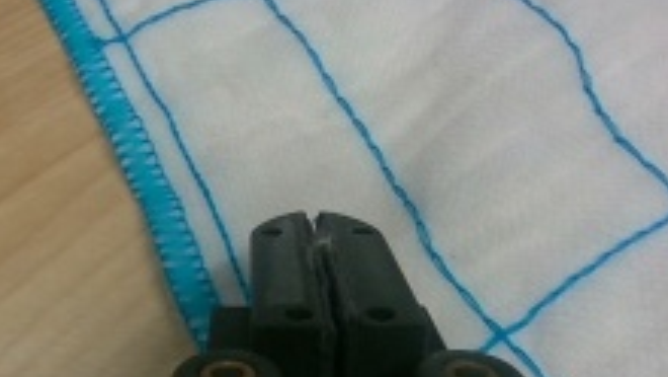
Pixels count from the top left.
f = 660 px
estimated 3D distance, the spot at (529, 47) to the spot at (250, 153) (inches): 2.6
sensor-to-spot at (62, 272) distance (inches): 4.4
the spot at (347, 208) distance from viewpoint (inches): 4.9
